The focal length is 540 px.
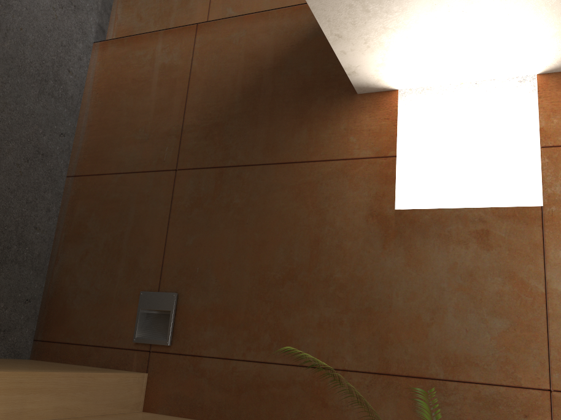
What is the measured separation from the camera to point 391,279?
2.38 meters

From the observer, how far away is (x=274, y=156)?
278cm

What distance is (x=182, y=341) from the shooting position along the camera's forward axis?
2690mm

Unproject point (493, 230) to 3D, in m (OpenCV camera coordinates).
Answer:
(0.89, 0.08, 2.27)

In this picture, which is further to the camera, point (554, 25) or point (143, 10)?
point (143, 10)

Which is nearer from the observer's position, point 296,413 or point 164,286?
point 296,413

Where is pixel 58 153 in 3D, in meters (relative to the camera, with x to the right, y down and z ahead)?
(-1.33, -0.34, 3.24)

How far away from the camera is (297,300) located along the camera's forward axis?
2519 mm

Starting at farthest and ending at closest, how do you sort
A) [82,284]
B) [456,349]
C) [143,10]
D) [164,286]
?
1. [143,10]
2. [82,284]
3. [164,286]
4. [456,349]

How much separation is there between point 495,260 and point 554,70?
2.83ft

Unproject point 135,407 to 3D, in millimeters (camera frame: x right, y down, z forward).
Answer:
(-695, 950, 2621)

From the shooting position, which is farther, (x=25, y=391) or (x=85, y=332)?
(x=85, y=332)

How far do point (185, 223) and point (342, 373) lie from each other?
112 cm

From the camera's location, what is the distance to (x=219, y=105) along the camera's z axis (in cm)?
300

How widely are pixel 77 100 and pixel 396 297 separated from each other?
232cm

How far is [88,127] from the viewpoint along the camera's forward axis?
11.0 feet

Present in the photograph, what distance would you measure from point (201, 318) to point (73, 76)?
1781 millimetres

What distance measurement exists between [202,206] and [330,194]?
704 mm

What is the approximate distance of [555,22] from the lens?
203 centimetres

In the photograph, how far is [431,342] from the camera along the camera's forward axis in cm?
225

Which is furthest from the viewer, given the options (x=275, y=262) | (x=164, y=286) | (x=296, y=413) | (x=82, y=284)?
(x=82, y=284)

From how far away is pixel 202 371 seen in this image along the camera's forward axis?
260cm

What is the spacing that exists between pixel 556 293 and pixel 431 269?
18.7 inches
